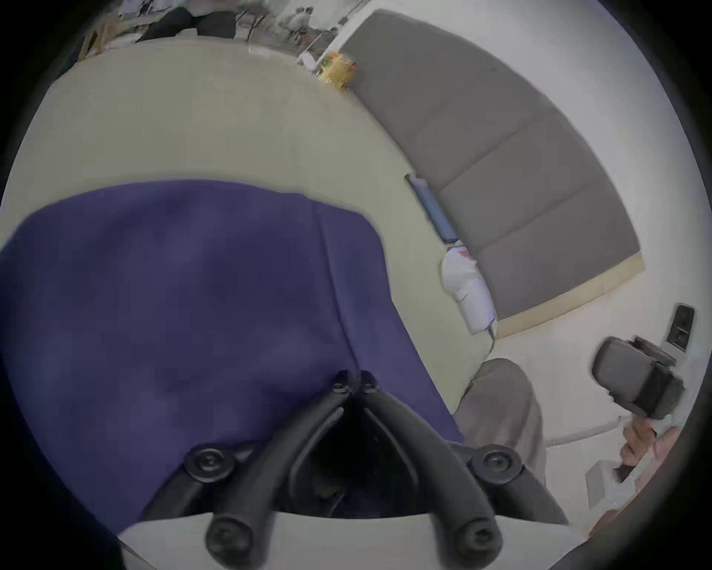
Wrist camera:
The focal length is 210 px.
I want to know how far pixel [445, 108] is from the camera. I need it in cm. approximately 34.5 centimeters
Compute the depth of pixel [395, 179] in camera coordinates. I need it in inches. approximately 13.9 inches
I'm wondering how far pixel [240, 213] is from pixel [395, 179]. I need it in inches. approximately 12.1 inches
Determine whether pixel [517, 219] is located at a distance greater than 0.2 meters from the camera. yes
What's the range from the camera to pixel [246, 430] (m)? approximately 0.082 meters
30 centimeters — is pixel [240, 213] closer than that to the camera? yes
